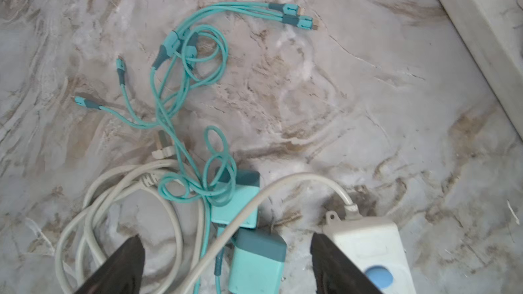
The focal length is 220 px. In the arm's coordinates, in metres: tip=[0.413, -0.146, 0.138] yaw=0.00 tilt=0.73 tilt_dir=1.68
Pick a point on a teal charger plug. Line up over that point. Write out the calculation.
Teal charger plug: pixel (260, 248)
Spot straight below the gripper: (238, 218)
Gap right in the image ≈ 0.016 m
Gap up in the image ≈ -0.024 m
Image right, in the arm's axes = (cos(yaw), sin(yaw)) = (cos(0.00), sin(0.00)) = (1.000, 0.000)
Image up, in the arm's axes = (-sin(yaw), cos(yaw)) = (0.000, 1.000)
Move = gap right * image right + gap up * image up = 0.016 * (1.000, 0.000) + (-0.024) * (0.000, 1.000) = (0.016, -0.024) m
Goal = tip + move = (0.413, -0.146) + (0.016, -0.024) = (0.429, -0.170) m
Distance to move = sqrt(0.016^2 + (-0.024)^2) = 0.029 m
Lined up before the move (within 0.02 m)? 0.029 >= 0.02, so no
